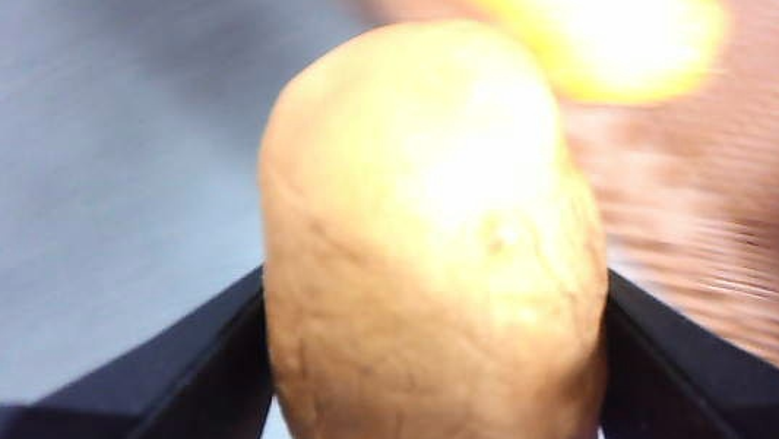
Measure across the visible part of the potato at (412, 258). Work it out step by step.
Physical span ~ 5.1 cm
Endpoints: (264, 263), (603, 252)
Apparent span = sqrt((603 - 264)**2 + (263 - 252)**2) = 339 px
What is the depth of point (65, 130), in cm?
28.6
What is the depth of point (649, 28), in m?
0.215
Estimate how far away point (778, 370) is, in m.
0.086
